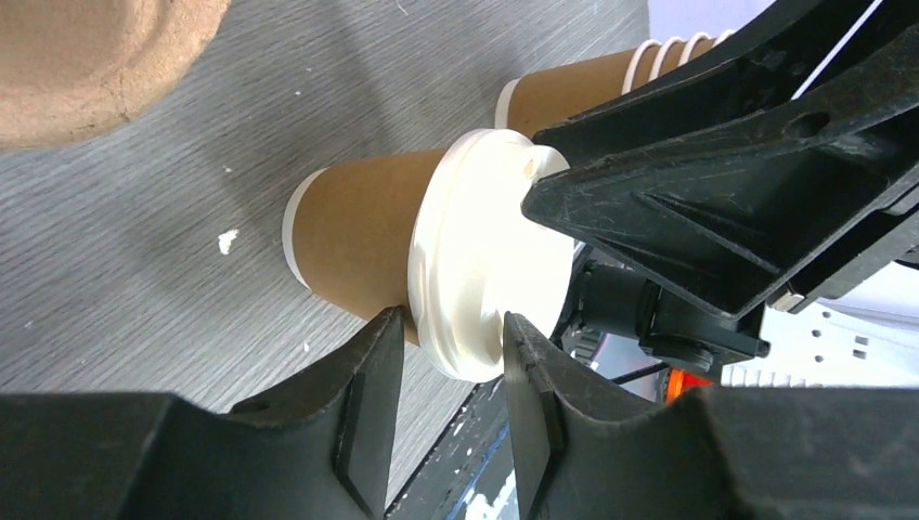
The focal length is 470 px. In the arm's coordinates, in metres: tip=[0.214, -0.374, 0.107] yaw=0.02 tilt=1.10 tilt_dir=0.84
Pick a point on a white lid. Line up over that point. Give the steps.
White lid: at (489, 260)
Where the gripper would land: (451, 319)
Error right in the picture ~ 0.002 m
Error up in the picture ~ 0.019 m
Picture right, in the arm's axes = (cos(yaw), sin(yaw)) = (cos(0.02), sin(0.02)) = (1.000, 0.020)
Picture up, in the arm's axes = (-sin(yaw), cos(yaw)) = (-0.020, 1.000)
Move = error right * picture right + error up * picture up = 0.002 * (1.000, 0.020) + 0.019 * (-0.020, 1.000) = (0.002, 0.019) m
New position = tip + move = (0.214, -0.374) + (0.002, 0.019) = (0.216, -0.355) m
Length of the move = sqrt(0.002**2 + 0.019**2) = 0.019 m
Lined up before the move (within 0.02 m)? 0.019 < 0.02, so yes
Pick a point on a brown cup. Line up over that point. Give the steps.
Brown cup: at (352, 213)
Where the gripper would land: (451, 319)
Error right in the picture ~ -0.004 m
Error up in the picture ~ 0.032 m
Picture right, in the arm's axes = (cos(yaw), sin(yaw)) = (cos(0.02), sin(0.02)) = (1.000, 0.020)
Picture up, in the arm's axes = (-sin(yaw), cos(yaw)) = (-0.020, 1.000)
Move = error right * picture right + error up * picture up = -0.004 * (1.000, 0.020) + 0.032 * (-0.020, 1.000) = (-0.005, 0.032) m
New position = tip + move = (0.214, -0.374) + (-0.005, 0.032) = (0.209, -0.342) m
Length of the move = sqrt((-0.005)**2 + 0.032**2) = 0.032 m
Lined up before the move (within 0.02 m)? 0.032 >= 0.02, so no
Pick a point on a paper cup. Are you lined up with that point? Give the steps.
Paper cup: at (556, 92)
Where the gripper would land: (451, 319)
Error right in the picture ~ 0.151 m
Error up in the picture ~ 0.097 m
Picture right, in the arm's axes = (cos(yaw), sin(yaw)) = (cos(0.02), sin(0.02)) = (1.000, 0.020)
Picture up, in the arm's axes = (-sin(yaw), cos(yaw)) = (-0.020, 1.000)
Move = error right * picture right + error up * picture up = 0.151 * (1.000, 0.020) + 0.097 * (-0.020, 1.000) = (0.149, 0.100) m
New position = tip + move = (0.214, -0.374) + (0.149, 0.100) = (0.363, -0.274) m
Length of the move = sqrt(0.149**2 + 0.100**2) = 0.179 m
Lined up (within 0.02 m)? 0.179 >= 0.02, so no
